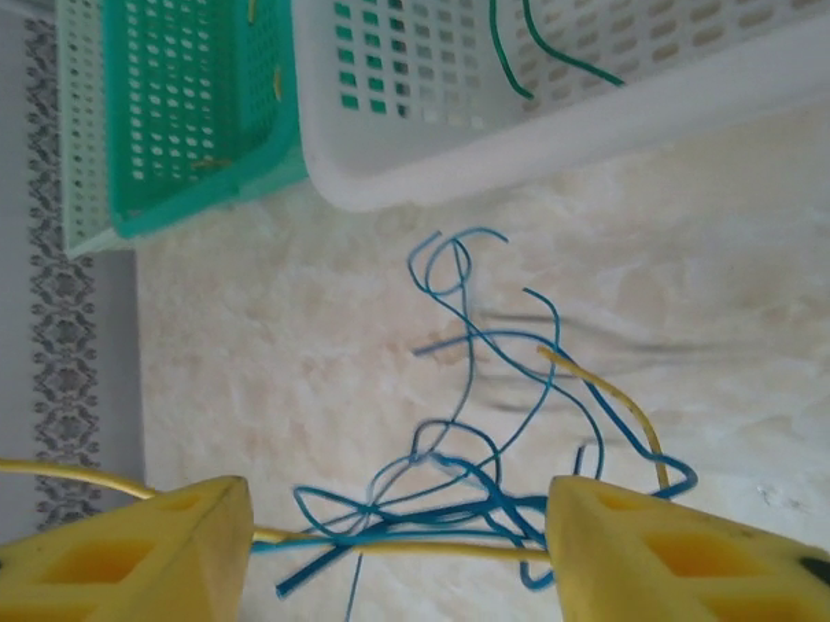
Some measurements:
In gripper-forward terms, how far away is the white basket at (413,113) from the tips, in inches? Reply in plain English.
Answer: Measured along the approach axis, the fingertips are short of the white basket at (413,113) by 7.5 in.
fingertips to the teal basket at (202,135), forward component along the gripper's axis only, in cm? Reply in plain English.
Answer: The forward offset of the teal basket at (202,135) from the gripper's fingertips along the gripper's axis is 40.1 cm.
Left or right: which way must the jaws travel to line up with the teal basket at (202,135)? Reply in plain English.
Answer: With respect to the fingers, the teal basket at (202,135) is located on the left.
